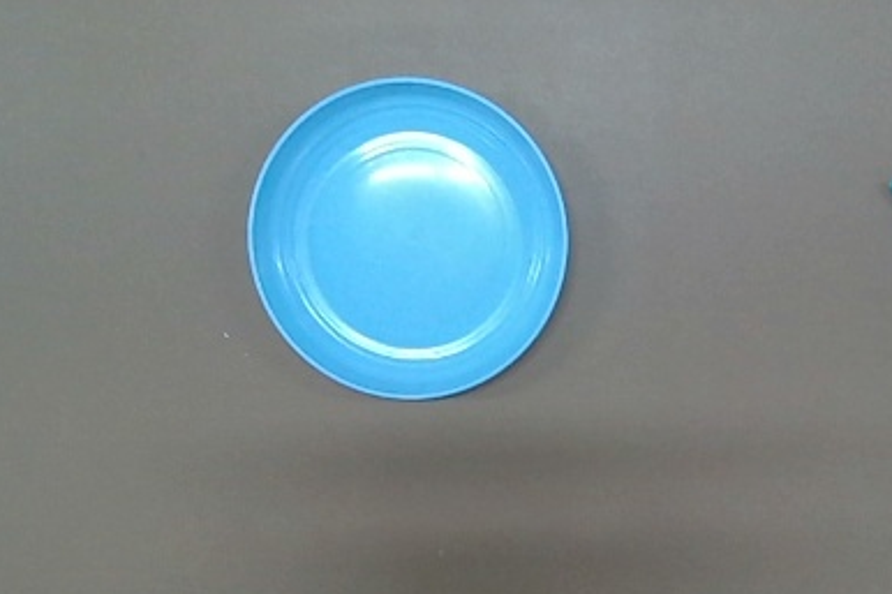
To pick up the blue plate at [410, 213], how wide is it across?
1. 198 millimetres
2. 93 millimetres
1.
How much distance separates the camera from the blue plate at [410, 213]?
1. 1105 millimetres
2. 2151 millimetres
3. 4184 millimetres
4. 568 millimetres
4.
